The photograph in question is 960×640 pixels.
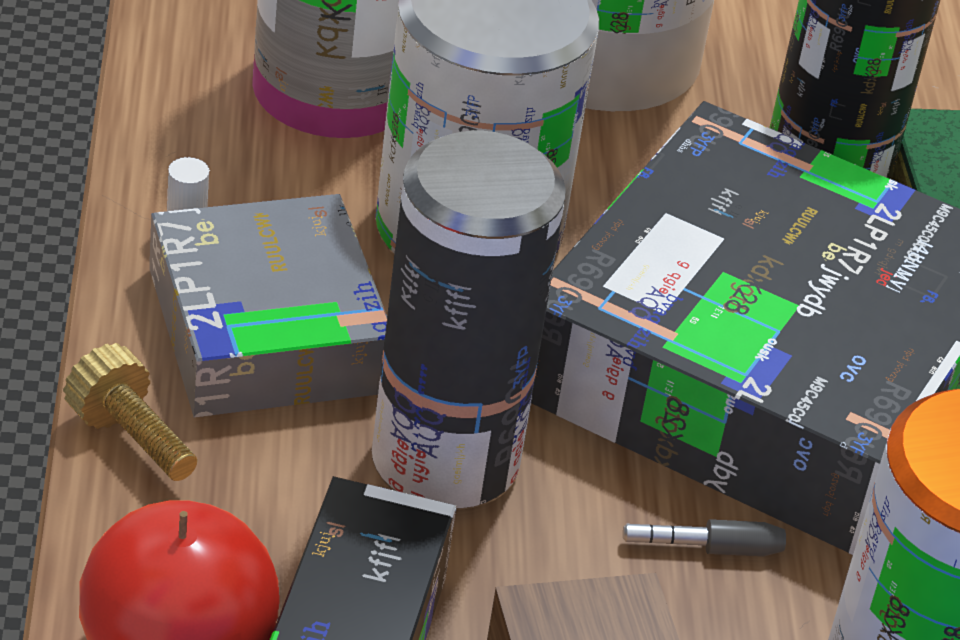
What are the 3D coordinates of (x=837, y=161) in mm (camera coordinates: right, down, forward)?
(138, -61, 1040)

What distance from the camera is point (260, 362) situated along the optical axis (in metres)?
0.955

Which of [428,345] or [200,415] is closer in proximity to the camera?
[428,345]

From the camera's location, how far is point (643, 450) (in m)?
0.973

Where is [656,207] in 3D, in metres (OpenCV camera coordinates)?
(0.066, -0.042, 1.007)

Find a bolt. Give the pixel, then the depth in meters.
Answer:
(118, 399), 0.942 meters

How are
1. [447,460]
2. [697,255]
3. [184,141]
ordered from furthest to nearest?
[184,141] > [697,255] > [447,460]

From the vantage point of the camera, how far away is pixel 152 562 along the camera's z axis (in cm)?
83.6

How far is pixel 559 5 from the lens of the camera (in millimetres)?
988

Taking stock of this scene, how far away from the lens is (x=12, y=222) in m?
2.131

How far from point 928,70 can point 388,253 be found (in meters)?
0.277

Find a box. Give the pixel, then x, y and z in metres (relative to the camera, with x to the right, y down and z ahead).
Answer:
(756, 320), at (0.099, 0.000, 0.966)

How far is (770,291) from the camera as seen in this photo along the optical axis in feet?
3.211

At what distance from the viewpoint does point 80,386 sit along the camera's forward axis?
941 millimetres

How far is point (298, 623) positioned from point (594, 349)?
0.553ft

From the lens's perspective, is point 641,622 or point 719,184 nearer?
point 641,622

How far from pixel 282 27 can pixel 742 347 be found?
0.241 m

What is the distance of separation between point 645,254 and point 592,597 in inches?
6.56

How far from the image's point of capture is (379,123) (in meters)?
1.095
